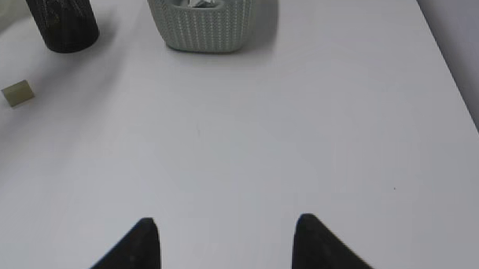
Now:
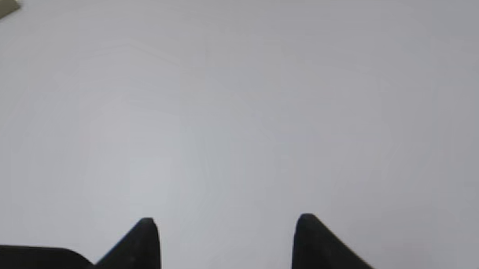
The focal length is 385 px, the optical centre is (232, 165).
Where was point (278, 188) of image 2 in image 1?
[263, 248]
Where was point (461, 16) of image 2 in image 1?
[415, 107]
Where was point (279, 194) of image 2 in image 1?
[264, 254]
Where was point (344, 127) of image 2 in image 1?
[322, 194]
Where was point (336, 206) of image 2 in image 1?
hidden
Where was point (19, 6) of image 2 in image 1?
[34, 98]
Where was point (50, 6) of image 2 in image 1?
[62, 99]
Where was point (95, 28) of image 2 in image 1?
[100, 115]
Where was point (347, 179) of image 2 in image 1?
hidden
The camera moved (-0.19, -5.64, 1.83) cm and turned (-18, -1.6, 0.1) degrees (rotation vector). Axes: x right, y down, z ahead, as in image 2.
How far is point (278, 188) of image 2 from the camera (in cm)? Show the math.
Match in image 1: (263, 248)
Lens distortion: small
Without the rotation = (263, 248) rotated by (18, 1.6, -0.1) degrees = (273, 126)
Shift in y = 126 - 188 = -62 px
Pixels from centre = 126 - 165 = -39 px
Depth = (focal length * move down - pixels from centre * move ahead) / shift = (385 * (-5.64) - (-39) * 1.83) / (-62) = (-2171.4 - (-71.37)) / (-62) = -2100.03 / (-62) = 33.9 cm
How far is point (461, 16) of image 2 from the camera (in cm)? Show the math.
Match in image 1: (415, 107)
Lens distortion: small
Without the rotation = (415, 107) rotated by (18, 1.6, -0.1) degrees = (449, -30)
Shift in y = -30 - 16 = -46 px
Pixels from centre = -30 - 165 = -195 px
Depth = (focal length * move down - pixels from centre * move ahead) / shift = (385 * (-5.64) - (-195) * 1.83) / (-46) = (-2171.4 - (-356.85)) / (-46) = -1814.55 / (-46) = 39.4 cm
